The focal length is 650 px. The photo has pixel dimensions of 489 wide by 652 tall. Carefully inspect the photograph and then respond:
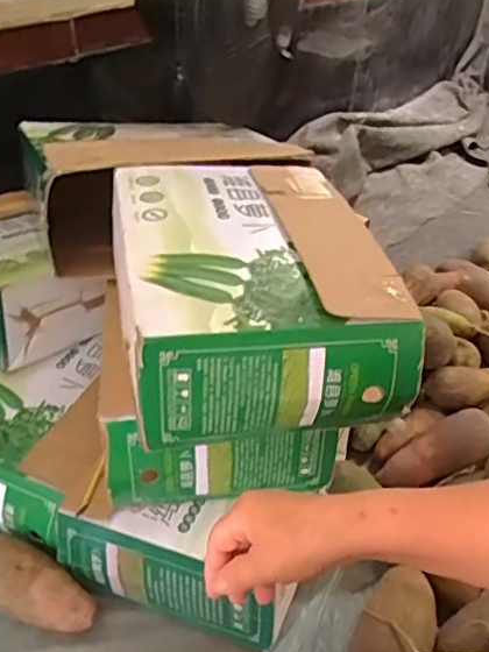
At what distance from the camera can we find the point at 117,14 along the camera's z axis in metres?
1.129

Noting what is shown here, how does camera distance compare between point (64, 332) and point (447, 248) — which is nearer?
point (64, 332)

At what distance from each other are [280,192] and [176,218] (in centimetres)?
13.5

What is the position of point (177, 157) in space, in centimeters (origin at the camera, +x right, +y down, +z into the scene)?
(-8.6, -21.6, 85.6)

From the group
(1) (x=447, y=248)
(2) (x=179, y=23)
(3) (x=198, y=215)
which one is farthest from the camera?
(1) (x=447, y=248)

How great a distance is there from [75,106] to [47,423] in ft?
1.858

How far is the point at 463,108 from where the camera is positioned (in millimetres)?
2161

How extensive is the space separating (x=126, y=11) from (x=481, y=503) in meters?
1.045

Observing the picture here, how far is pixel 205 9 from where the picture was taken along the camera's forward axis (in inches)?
35.14

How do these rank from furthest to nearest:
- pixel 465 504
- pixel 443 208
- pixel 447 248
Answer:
pixel 443 208 → pixel 447 248 → pixel 465 504

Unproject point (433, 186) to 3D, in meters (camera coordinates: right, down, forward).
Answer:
(0.526, -0.385, 1.807)

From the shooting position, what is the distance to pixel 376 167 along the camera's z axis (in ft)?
6.192

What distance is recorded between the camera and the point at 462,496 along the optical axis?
1.236 feet

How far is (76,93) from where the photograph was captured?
3.698 feet

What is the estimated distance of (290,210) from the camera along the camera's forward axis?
72.8cm

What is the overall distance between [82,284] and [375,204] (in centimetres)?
102.5

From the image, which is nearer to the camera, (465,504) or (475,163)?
(465,504)

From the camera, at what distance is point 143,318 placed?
554 mm

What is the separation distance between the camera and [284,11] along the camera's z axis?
3.343ft

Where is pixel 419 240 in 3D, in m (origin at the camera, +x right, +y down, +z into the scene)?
(0.435, -0.212, 1.608)

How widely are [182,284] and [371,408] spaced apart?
21.6cm

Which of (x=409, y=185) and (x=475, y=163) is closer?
(x=409, y=185)

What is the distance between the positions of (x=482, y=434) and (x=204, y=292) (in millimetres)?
532
